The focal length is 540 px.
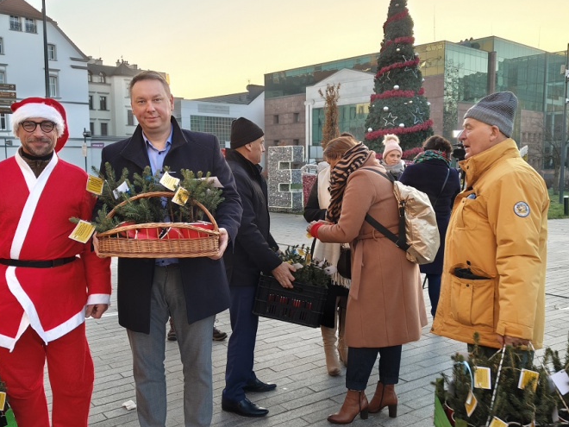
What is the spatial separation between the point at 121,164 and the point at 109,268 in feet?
1.95

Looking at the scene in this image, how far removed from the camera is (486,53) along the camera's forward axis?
163 feet

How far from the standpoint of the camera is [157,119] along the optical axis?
2932mm

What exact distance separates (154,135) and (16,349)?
54.0 inches

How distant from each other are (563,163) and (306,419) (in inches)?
899

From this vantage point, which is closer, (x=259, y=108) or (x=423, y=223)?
(x=423, y=223)

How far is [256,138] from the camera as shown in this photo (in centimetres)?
397

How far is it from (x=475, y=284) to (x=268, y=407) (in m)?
1.94

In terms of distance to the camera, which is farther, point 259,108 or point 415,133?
point 259,108

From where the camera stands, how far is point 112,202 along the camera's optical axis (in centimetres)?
267

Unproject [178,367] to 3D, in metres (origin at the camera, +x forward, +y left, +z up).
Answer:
(4.69, 0.93, -1.36)

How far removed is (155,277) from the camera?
2.91 m

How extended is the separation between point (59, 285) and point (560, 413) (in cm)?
250

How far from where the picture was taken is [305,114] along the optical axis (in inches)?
2192

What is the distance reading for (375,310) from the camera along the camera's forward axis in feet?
11.8

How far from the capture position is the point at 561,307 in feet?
22.3

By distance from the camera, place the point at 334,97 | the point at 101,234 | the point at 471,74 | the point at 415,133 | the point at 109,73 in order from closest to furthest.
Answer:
the point at 101,234
the point at 415,133
the point at 334,97
the point at 471,74
the point at 109,73

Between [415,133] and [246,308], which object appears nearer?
[246,308]

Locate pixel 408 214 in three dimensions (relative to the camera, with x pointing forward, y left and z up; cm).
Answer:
(361, -82, -1)

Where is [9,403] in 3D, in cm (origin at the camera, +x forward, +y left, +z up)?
(281, 147, -102)

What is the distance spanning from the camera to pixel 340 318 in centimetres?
473

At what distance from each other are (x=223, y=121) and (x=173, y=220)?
64.5 metres

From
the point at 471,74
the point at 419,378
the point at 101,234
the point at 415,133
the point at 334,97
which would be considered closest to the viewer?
the point at 101,234
